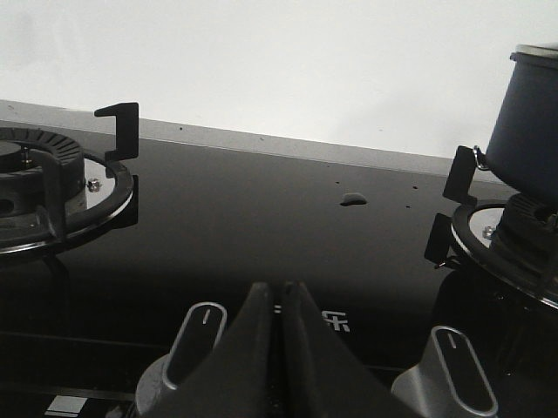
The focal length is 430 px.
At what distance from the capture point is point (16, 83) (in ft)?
1.721

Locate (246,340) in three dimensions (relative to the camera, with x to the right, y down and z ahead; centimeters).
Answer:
(-0.6, 2.6, 7.4)

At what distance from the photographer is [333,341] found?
7.4 cm

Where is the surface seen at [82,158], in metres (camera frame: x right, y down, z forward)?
(-0.146, -0.025, 0.320)

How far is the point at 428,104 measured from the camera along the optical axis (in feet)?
1.790

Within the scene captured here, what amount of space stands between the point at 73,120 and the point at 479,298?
0.455 m

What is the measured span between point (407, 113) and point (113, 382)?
0.469 m

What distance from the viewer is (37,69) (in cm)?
51.8

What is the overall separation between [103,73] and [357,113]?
31.6 centimetres

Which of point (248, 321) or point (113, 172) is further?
point (113, 172)

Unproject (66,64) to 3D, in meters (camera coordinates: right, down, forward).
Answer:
(-0.254, -0.151, 0.517)

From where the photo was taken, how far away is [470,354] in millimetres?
159

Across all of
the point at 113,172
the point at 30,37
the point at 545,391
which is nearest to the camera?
the point at 545,391

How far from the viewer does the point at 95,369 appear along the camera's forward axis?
0.189m

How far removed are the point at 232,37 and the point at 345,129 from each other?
18.1cm

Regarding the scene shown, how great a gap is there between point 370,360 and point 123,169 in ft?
0.836

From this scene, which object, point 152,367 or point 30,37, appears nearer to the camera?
point 152,367

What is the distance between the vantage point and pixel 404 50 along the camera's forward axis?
52.0 centimetres

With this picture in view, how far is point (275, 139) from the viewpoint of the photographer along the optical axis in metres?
0.545

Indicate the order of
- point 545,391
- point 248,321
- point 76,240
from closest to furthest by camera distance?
1. point 248,321
2. point 545,391
3. point 76,240

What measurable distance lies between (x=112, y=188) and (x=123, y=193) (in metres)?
0.011

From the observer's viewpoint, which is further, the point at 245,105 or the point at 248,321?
the point at 245,105

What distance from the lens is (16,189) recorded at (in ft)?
0.885
